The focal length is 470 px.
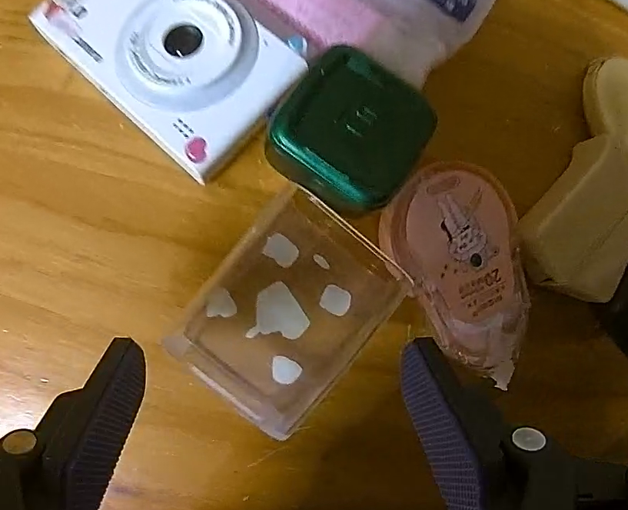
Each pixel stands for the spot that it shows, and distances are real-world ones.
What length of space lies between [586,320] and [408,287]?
8.8cm

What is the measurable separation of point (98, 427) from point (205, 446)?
0.075 meters

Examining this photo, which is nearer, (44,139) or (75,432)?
(75,432)

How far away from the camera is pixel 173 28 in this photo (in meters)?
0.130

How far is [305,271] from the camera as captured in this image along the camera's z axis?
152 mm

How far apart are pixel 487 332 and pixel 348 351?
0.046 m

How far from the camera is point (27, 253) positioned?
0.142m

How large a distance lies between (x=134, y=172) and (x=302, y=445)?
0.357 ft

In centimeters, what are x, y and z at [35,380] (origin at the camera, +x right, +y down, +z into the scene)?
(-9.6, 4.6, 14.0)

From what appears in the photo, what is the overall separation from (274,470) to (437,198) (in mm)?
106

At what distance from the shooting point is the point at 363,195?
11.8 cm

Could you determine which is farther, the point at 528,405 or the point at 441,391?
the point at 528,405

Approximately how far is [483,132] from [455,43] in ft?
0.133

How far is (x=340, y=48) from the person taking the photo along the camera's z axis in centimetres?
11.8

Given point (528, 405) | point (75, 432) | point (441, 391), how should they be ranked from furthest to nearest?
point (528, 405) → point (441, 391) → point (75, 432)

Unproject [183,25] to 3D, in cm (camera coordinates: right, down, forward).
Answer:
(-4.0, -7.1, 13.0)

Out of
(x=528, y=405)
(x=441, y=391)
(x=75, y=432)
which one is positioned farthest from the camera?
(x=528, y=405)

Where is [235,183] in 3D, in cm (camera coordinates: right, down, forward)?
(-2.6, -2.4, 15.4)

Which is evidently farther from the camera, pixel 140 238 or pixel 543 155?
pixel 543 155

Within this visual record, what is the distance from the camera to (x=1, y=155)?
0.141m

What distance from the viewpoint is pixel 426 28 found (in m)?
0.136

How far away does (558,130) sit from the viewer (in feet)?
0.568

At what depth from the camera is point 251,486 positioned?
0.491ft
